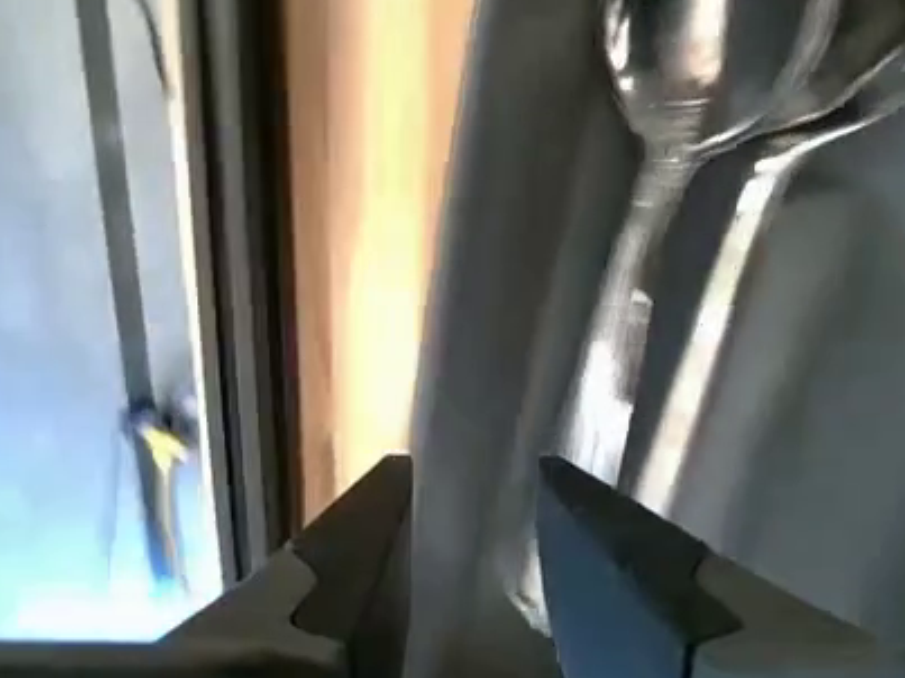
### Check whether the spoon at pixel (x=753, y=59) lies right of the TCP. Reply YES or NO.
YES

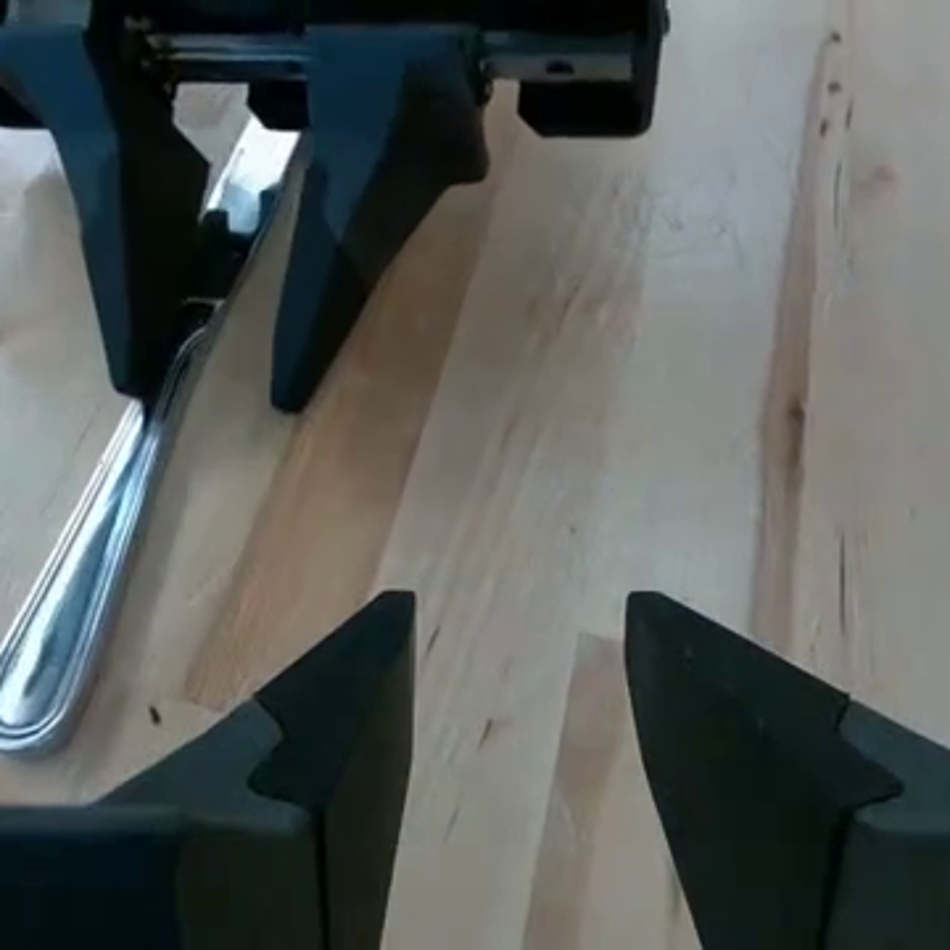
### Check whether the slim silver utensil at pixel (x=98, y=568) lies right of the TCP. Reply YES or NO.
NO

